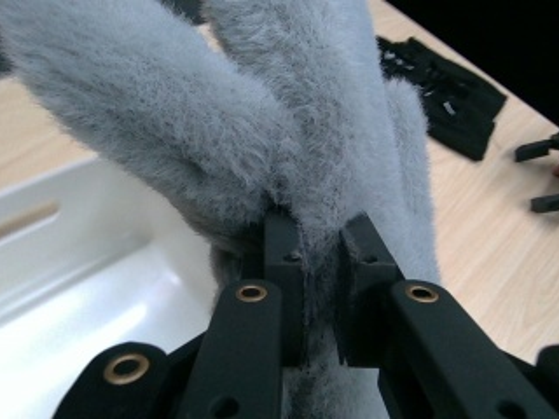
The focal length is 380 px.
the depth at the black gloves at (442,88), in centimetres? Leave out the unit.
54.4
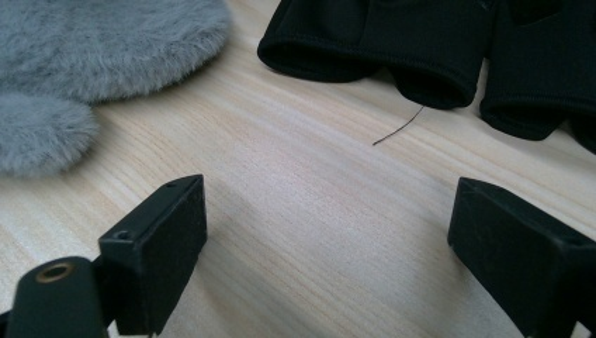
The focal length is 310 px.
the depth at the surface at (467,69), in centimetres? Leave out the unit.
11.5
